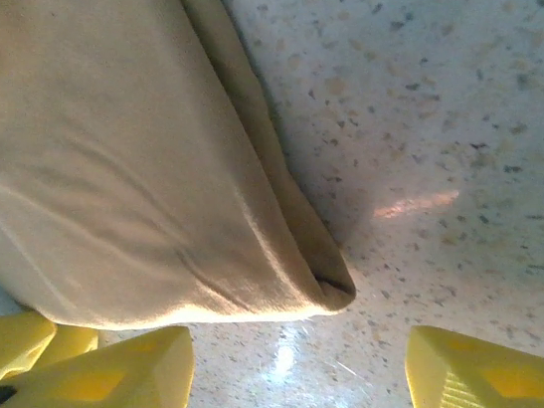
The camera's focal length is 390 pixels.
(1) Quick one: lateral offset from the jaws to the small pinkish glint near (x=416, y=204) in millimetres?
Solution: It comes to 28mm to the right.
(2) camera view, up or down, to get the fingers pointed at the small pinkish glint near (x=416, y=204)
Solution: Shift up, then it points at the small pinkish glint near (x=416, y=204).
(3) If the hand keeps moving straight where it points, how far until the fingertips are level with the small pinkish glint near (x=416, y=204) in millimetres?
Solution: About 15mm.
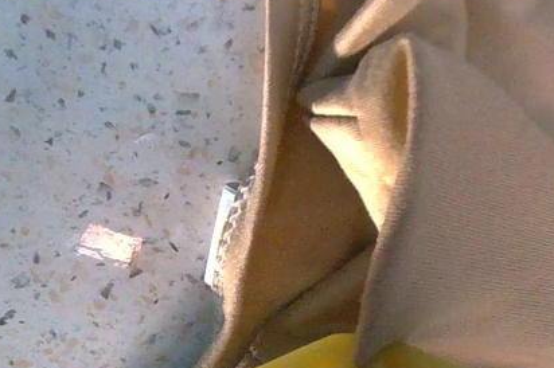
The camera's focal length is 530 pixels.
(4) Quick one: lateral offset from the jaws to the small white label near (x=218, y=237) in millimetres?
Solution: It comes to 34mm to the left.
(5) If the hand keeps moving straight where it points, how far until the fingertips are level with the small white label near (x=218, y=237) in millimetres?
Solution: About 36mm.
